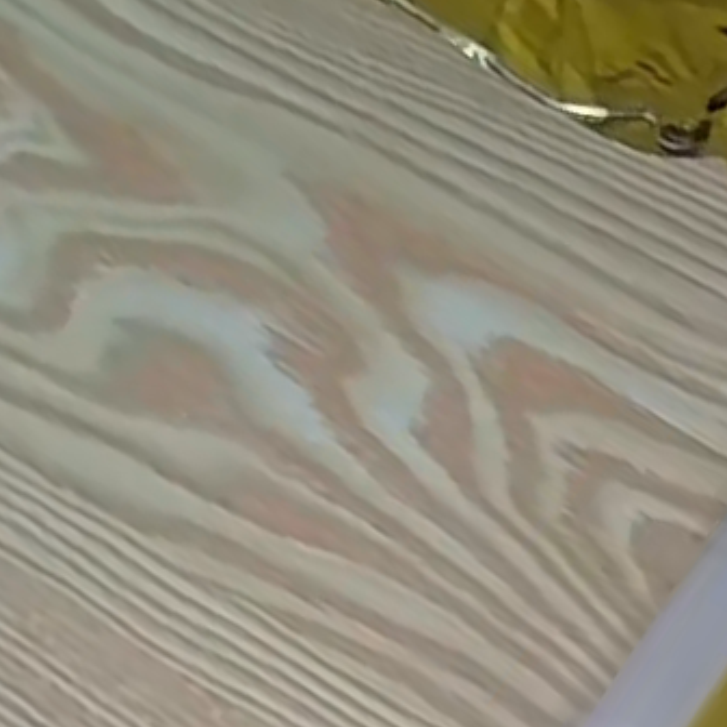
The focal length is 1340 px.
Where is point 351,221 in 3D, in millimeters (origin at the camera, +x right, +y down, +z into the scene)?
(-3, -41, 388)

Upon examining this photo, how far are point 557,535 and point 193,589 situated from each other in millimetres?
93

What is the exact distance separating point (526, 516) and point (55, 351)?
0.139 m

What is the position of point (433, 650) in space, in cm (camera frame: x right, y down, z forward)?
(1.8, 7.1, 33.5)

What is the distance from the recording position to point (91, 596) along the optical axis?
35.3 cm

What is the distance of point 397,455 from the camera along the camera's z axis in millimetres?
358

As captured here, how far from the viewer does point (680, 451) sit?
348mm

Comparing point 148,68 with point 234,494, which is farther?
point 148,68

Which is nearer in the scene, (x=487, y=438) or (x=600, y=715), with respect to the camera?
(x=600, y=715)

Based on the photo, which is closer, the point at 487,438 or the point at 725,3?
the point at 487,438

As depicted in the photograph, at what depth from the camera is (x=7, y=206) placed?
0.407 metres

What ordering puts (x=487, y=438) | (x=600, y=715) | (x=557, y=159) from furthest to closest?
1. (x=557, y=159)
2. (x=487, y=438)
3. (x=600, y=715)

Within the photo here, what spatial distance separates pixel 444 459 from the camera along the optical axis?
356 millimetres

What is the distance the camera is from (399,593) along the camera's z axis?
1.122 feet

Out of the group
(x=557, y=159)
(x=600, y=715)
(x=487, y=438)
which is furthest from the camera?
(x=557, y=159)

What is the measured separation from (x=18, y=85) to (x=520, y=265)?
16.7 centimetres

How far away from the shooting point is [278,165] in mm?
401

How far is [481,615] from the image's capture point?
33.7 centimetres

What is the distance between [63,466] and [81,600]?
0.038 metres

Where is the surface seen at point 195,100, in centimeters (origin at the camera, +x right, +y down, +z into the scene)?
(-5.0, -8.0, 41.7)

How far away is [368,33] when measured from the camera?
0.418 meters

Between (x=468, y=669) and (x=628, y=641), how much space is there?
0.040m
